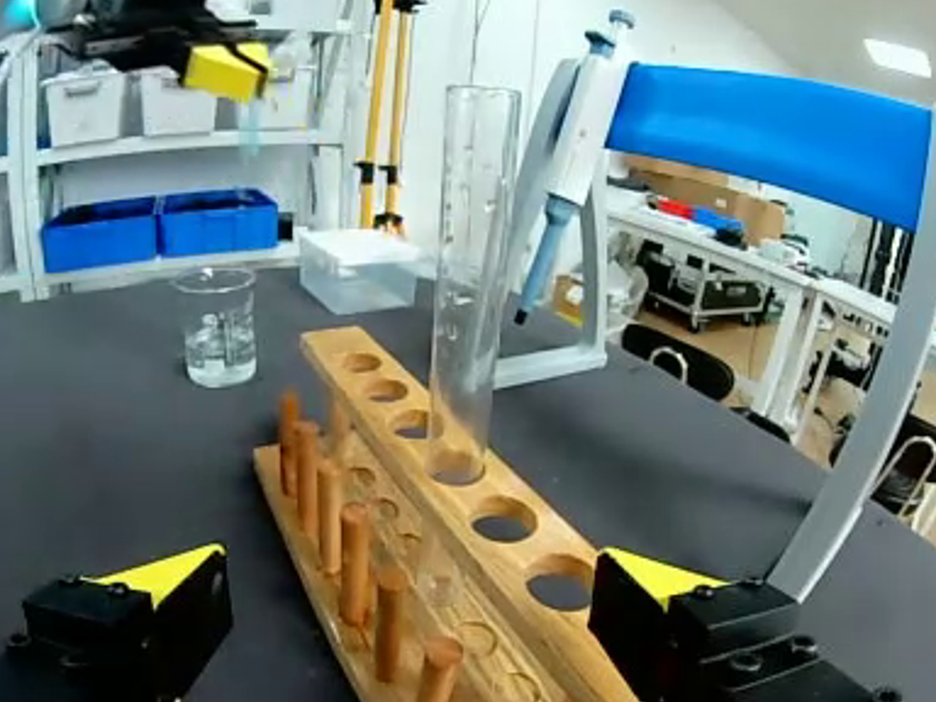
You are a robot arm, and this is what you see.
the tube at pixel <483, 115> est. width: 1.9 cm
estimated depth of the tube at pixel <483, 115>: 11.8 cm
